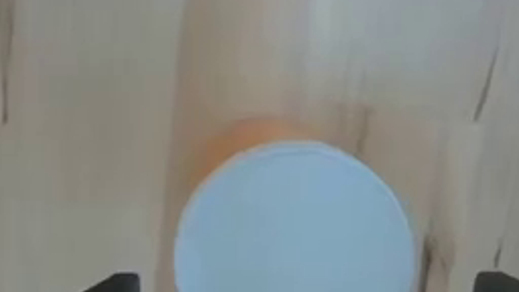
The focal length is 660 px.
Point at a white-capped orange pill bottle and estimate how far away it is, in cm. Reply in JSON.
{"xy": [292, 256], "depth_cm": 12.0}
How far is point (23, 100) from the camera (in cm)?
17.5
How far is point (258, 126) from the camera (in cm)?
18.2
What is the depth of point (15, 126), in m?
0.176
